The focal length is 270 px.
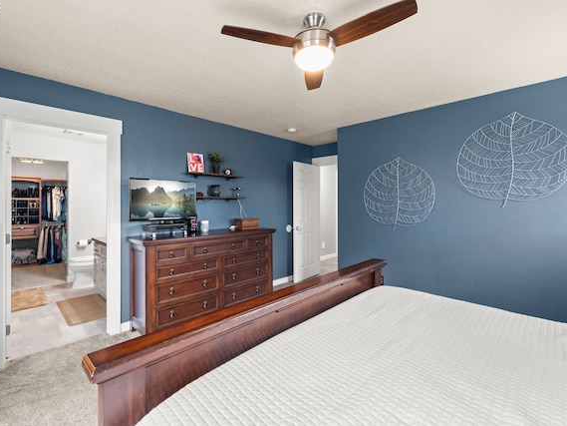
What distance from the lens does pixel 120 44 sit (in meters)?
1.92

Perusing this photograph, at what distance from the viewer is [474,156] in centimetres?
314

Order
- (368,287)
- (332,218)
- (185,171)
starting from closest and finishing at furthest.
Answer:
(368,287), (185,171), (332,218)

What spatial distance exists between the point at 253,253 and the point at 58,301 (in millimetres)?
2851

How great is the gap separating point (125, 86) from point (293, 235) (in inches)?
127

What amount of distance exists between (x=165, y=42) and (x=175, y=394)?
7.03ft

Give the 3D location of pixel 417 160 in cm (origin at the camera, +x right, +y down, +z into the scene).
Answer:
(168, -67, 354)

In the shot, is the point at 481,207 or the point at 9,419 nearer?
the point at 9,419

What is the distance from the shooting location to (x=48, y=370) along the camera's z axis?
7.15 feet

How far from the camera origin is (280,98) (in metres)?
2.98

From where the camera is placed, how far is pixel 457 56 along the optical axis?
7.29 ft

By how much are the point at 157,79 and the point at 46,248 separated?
222 inches

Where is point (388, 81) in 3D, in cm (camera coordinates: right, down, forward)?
(98, -124, 264)

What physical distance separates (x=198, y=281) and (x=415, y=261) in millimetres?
2654

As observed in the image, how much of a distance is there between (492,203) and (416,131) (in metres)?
1.20

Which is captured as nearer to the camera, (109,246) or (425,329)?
(425,329)

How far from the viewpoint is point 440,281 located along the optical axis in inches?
132

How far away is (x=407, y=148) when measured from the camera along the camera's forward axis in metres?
3.61

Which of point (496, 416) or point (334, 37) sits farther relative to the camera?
point (334, 37)

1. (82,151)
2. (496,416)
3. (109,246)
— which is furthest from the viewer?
(82,151)

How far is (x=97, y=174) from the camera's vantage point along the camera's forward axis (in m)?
5.39

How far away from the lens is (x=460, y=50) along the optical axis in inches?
84.0

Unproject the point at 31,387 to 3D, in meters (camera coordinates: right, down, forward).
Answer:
(-1.89, 1.31, 1.97)
